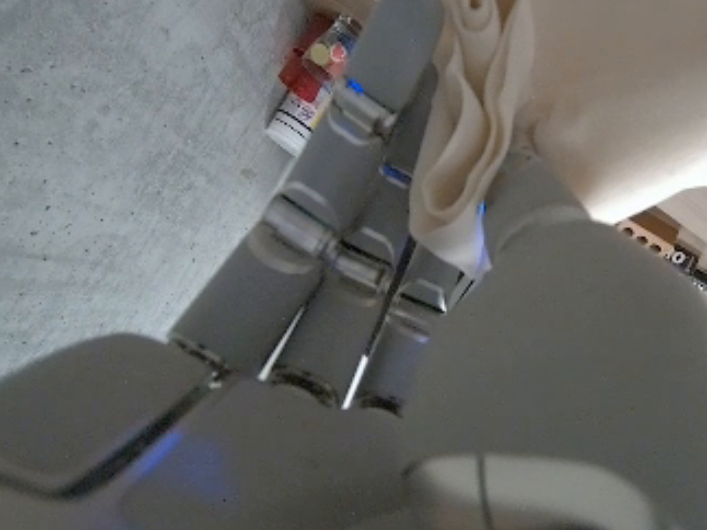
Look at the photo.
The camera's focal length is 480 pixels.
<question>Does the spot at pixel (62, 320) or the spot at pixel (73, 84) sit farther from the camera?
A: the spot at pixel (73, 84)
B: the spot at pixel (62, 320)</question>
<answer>B</answer>
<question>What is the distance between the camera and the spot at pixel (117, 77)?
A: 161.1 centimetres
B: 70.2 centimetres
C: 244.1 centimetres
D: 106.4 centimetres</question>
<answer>B</answer>
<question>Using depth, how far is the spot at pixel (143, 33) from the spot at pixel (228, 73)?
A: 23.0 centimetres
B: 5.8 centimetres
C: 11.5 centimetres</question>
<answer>A</answer>
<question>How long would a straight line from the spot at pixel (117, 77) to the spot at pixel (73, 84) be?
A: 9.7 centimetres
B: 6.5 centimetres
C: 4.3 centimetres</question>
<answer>B</answer>
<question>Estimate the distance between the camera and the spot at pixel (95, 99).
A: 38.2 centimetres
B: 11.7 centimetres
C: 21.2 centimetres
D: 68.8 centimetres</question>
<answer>D</answer>
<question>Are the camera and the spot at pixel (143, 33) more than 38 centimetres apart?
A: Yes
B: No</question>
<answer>A</answer>
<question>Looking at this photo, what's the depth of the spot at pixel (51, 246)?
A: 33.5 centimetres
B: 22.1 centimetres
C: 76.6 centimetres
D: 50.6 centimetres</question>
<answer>C</answer>
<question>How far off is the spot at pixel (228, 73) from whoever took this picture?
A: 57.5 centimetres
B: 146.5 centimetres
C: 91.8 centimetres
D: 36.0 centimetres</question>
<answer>C</answer>
